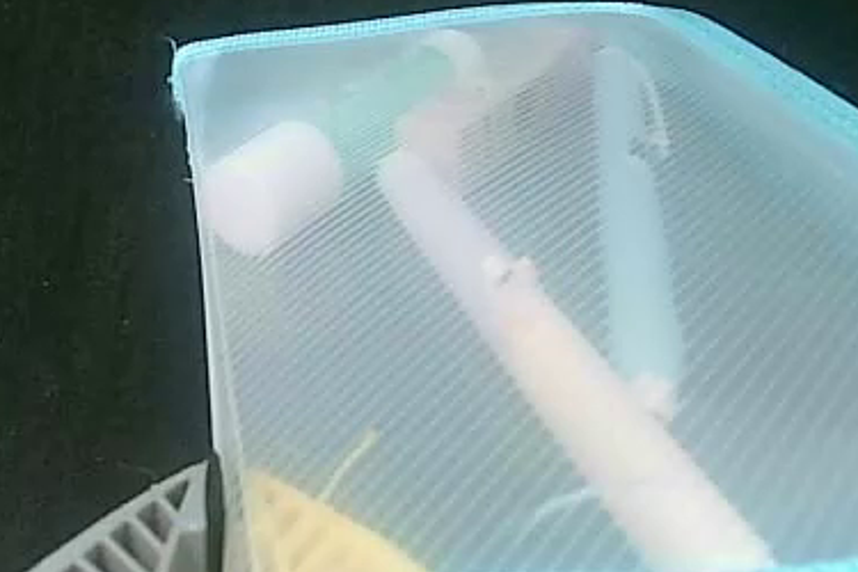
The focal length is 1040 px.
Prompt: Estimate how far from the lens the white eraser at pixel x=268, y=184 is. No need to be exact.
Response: 26 cm or so.

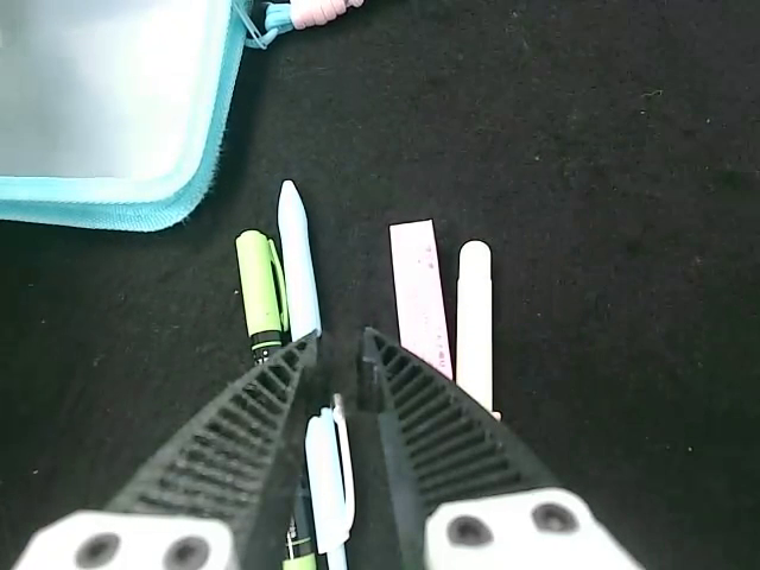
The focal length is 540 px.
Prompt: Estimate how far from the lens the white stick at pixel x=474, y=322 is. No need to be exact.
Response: 19 cm or so.

